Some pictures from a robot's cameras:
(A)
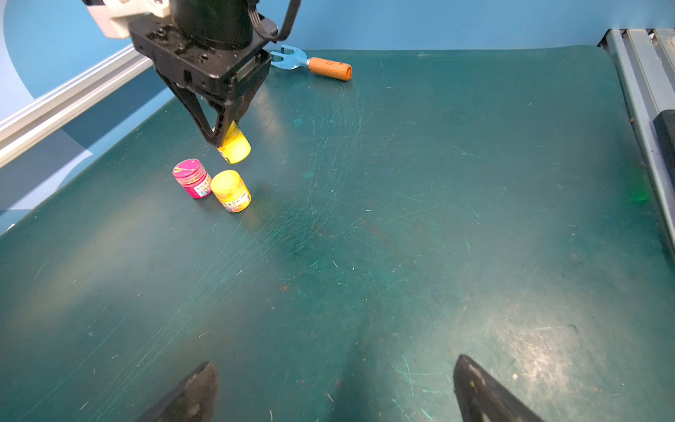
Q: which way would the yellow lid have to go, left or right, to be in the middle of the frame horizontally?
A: right
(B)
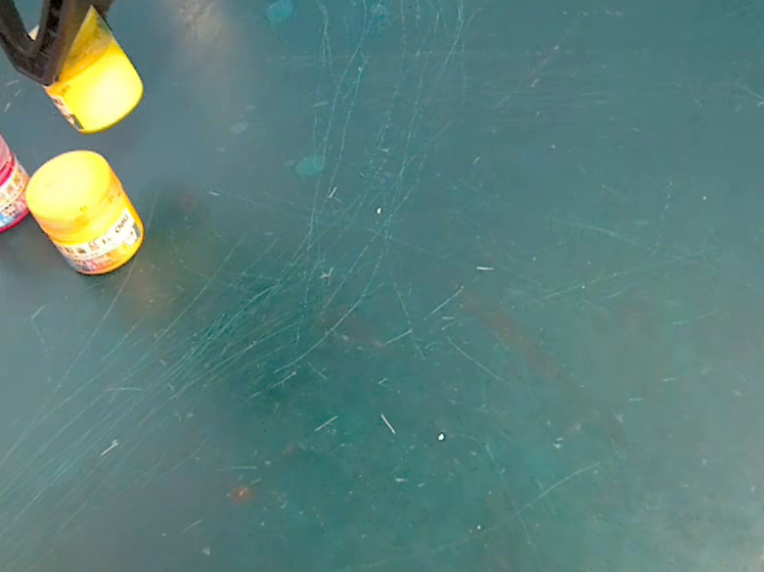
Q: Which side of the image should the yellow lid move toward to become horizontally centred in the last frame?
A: right
